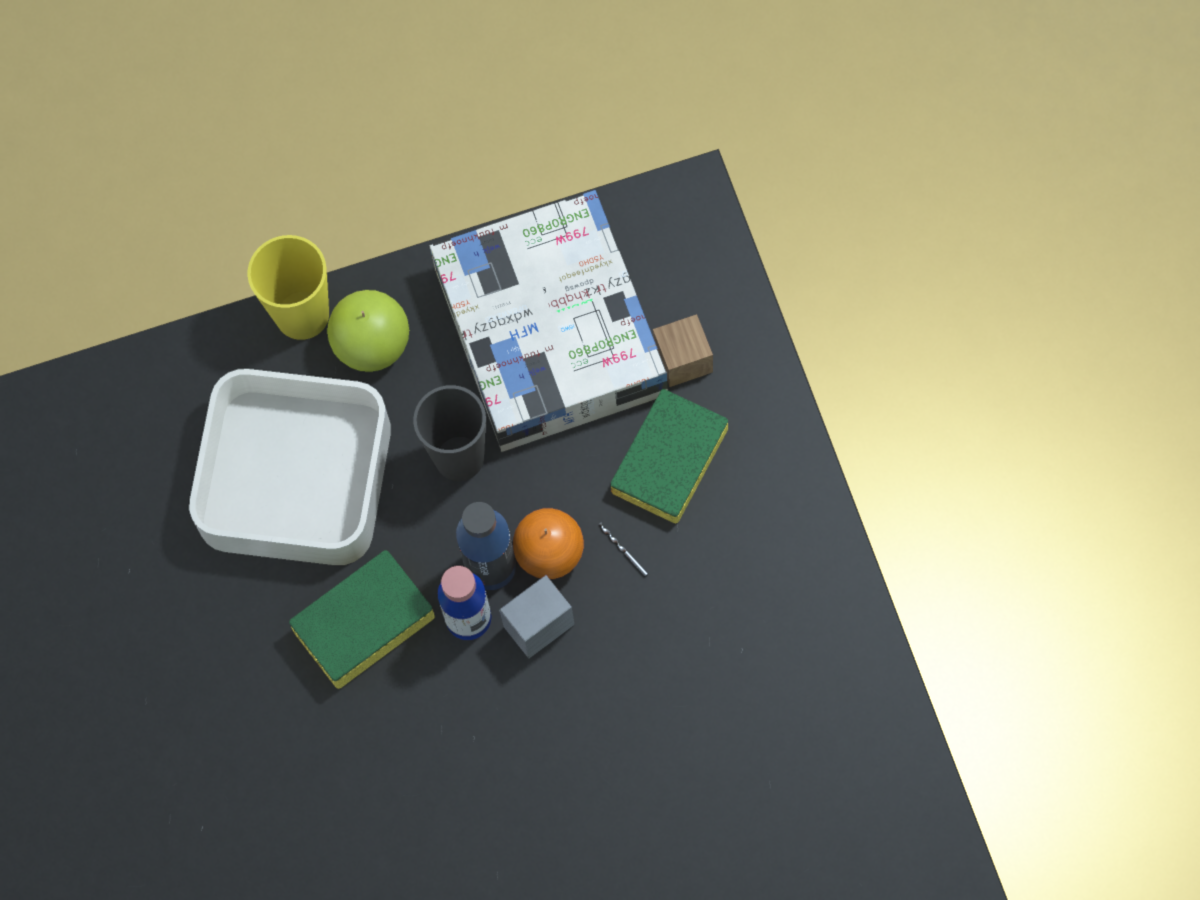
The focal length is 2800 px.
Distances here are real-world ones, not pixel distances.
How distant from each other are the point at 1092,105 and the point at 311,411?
50.46 inches

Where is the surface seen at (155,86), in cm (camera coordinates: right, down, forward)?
(-57.1, -46.7, 360.3)

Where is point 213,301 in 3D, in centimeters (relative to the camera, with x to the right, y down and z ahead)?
(-48.2, -18.5, 349.4)

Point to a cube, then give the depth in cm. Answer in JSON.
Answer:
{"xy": [683, 350], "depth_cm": 268.0}

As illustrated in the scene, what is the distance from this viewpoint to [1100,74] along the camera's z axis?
11.658 ft

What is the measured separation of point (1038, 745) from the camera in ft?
10.676

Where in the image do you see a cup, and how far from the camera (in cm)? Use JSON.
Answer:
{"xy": [452, 430], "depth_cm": 268.9}

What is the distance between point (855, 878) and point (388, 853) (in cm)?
42.7

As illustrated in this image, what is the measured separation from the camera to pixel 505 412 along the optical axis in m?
2.651

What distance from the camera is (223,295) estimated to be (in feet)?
11.470

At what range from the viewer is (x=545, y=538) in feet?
8.538

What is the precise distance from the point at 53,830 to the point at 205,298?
1057 millimetres

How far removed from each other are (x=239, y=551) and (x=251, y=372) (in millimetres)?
172

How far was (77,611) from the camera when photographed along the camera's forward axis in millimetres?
2661

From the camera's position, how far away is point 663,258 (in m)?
2.764

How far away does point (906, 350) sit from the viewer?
3433 millimetres
